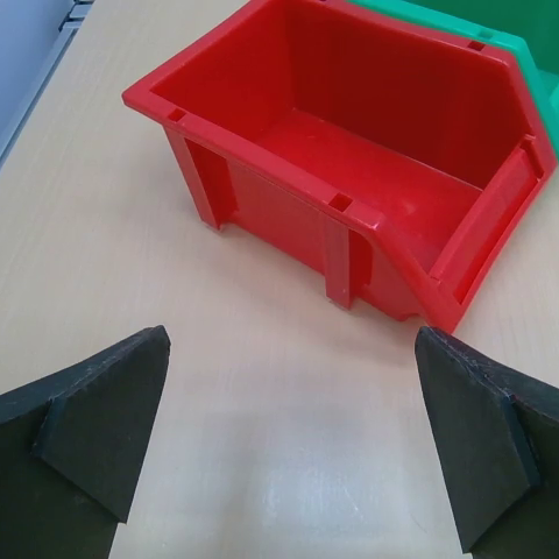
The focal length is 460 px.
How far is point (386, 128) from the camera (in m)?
0.27
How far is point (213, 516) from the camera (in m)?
0.19
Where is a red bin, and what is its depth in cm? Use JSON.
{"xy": [372, 142], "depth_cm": 28.7}
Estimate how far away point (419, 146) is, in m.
0.27
